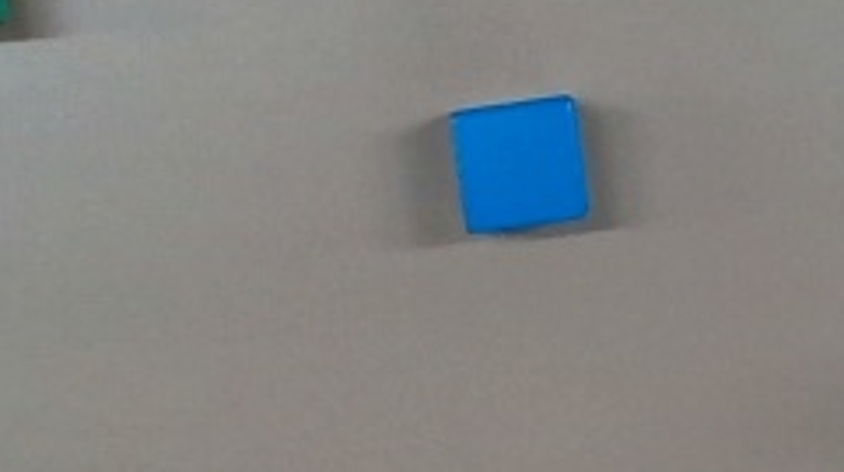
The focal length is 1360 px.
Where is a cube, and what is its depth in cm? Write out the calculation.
Position in the image: (523, 176)
Endpoints: (511, 101), (529, 226)
Span in the image = √((529 − 511)² + (226 − 101)²) = 126 px
Physical span ≈ 5.0 cm
Distance from the camera = focal length × physical span / span in the image = 1360 × 5.0 / 126 = 54.0 cm
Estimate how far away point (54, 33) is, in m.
0.580
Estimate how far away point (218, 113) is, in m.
0.585
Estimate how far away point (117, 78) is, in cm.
58.3
